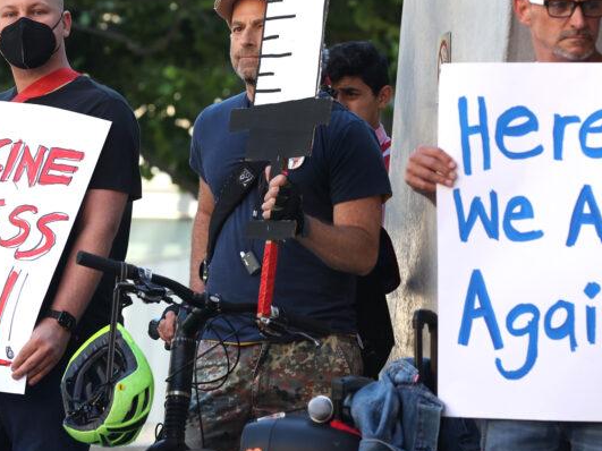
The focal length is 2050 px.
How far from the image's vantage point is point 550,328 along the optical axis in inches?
189

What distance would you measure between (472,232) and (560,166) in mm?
263

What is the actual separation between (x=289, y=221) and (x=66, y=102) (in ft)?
4.01

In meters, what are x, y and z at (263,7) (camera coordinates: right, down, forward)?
(-0.10, -0.60, 5.61)

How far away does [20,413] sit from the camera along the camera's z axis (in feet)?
18.7

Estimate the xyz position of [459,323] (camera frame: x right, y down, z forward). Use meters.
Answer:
(0.38, 0.23, 4.86)

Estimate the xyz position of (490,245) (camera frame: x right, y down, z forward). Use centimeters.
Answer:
(45, 5, 486)

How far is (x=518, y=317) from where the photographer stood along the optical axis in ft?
15.9

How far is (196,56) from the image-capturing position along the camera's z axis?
1803 centimetres

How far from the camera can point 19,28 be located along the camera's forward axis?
5.77m

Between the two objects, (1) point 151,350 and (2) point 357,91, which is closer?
(2) point 357,91

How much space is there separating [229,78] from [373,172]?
12173 millimetres

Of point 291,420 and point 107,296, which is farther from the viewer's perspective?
point 107,296

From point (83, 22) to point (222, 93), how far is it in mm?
1313

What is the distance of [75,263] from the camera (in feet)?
18.8

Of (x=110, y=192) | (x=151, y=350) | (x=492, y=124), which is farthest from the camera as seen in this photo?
(x=151, y=350)

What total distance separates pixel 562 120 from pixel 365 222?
2.15ft

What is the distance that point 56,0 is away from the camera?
589 centimetres

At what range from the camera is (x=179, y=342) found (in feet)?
16.6

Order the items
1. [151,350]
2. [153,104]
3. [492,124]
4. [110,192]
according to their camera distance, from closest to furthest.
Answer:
[492,124] < [110,192] < [151,350] < [153,104]

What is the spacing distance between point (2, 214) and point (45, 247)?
176 mm

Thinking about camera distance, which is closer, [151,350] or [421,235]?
[421,235]

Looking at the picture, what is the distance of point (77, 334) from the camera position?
5.81 m
